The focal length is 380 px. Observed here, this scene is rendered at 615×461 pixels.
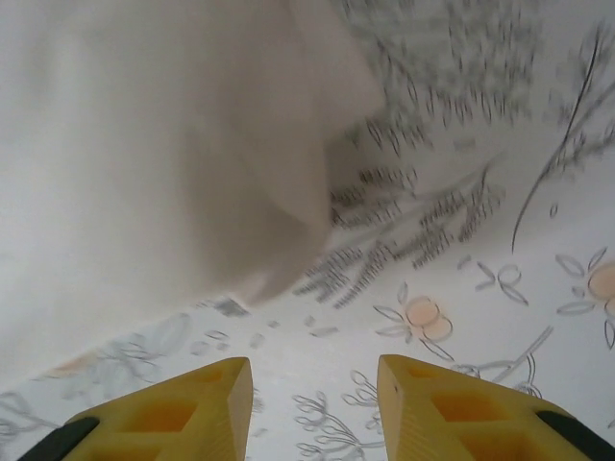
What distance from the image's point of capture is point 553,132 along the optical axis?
0.348 ft

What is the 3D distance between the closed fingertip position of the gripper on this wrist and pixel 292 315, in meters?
0.035

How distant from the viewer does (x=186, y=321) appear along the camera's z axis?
0.131 metres

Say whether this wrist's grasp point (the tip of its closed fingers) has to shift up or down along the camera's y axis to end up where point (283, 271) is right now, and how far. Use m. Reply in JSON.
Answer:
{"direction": "up", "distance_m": 0.023}

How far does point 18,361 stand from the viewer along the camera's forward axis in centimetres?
14.2

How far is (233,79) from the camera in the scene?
10.4 centimetres

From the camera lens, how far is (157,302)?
12.5 cm

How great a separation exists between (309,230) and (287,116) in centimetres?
3.3

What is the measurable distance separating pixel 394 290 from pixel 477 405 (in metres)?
0.053

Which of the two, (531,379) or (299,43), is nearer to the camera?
(299,43)

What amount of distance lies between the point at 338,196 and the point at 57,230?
95 millimetres

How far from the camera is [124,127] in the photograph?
11.2cm

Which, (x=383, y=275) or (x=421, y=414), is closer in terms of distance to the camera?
(x=421, y=414)

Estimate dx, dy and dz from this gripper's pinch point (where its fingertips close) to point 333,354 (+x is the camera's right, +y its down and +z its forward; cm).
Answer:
(0.7, 0.7, 3.6)

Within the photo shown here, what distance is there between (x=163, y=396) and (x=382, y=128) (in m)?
0.088

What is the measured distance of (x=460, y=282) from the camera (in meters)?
0.119

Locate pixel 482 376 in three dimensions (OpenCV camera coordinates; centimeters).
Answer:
(5.9, 5.0, 12.6)

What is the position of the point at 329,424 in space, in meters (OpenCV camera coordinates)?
(0.007, 0.071, 0.136)

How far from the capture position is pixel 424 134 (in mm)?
110

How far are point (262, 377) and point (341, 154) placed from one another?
0.273 ft

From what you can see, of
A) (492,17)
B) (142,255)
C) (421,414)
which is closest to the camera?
(421,414)

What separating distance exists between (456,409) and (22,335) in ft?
0.498

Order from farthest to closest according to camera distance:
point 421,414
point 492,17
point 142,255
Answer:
1. point 142,255
2. point 492,17
3. point 421,414

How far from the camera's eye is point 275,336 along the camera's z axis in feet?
0.425

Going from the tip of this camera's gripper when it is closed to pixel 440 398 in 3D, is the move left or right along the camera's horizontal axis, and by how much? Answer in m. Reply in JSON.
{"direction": "right", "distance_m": 0.023}

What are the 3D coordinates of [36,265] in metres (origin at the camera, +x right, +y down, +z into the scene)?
(-0.097, 0.012, 0.131)
